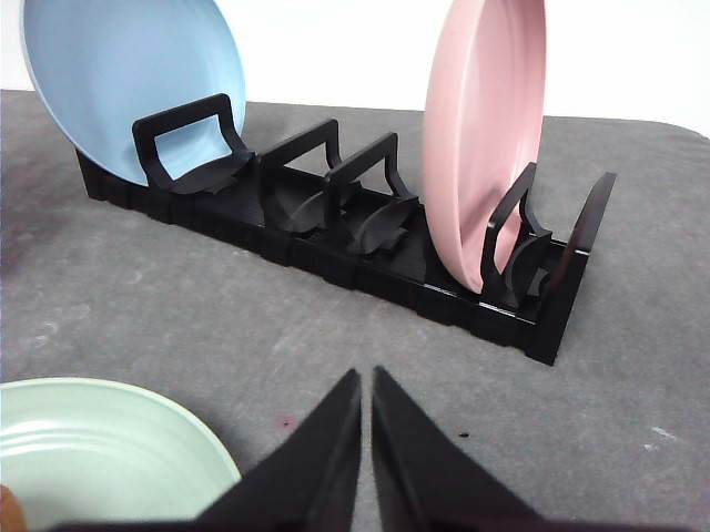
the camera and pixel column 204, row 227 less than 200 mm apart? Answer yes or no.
no

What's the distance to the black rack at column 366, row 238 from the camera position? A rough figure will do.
approx. 365 mm

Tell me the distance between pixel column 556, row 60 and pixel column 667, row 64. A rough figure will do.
approx. 139 mm

